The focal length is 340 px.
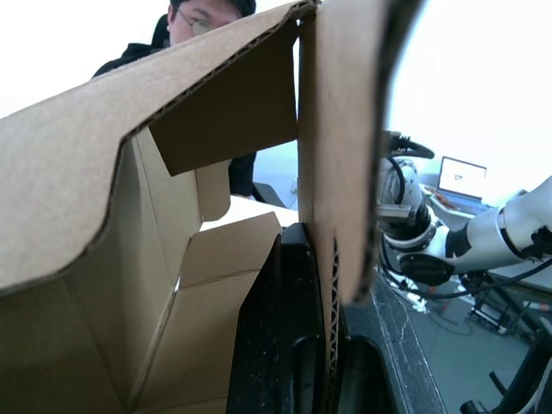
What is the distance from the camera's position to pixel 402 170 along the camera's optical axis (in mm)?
372

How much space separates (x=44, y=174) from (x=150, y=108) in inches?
1.03

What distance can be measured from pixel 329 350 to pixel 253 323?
1.5 centimetres

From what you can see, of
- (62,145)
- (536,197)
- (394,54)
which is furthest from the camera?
(536,197)

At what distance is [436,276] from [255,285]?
0.406 meters

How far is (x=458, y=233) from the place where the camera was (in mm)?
396

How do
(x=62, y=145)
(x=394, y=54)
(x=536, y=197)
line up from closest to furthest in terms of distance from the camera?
(x=394, y=54), (x=62, y=145), (x=536, y=197)

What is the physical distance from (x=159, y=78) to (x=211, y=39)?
1.1 centimetres

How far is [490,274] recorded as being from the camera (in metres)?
0.414

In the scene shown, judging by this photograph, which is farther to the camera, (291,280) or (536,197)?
(536,197)

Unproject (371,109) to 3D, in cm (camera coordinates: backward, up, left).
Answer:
(-4.5, 1.3, -1.3)

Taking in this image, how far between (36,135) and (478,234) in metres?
0.409

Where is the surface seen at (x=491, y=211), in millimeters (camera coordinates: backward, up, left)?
(-371, -5, -237)

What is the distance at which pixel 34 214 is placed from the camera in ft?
0.200

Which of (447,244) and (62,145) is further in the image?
(447,244)

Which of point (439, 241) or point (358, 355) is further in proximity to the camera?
point (439, 241)

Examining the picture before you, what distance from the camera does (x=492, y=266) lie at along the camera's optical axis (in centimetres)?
37.0

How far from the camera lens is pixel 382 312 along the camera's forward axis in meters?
0.065

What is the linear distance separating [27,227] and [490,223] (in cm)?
40.8

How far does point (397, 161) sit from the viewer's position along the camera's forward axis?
0.371 metres

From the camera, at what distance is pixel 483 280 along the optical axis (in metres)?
0.411

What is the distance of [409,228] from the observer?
401 millimetres

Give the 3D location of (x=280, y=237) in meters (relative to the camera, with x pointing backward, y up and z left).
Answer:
(-0.083, -0.007, -0.001)
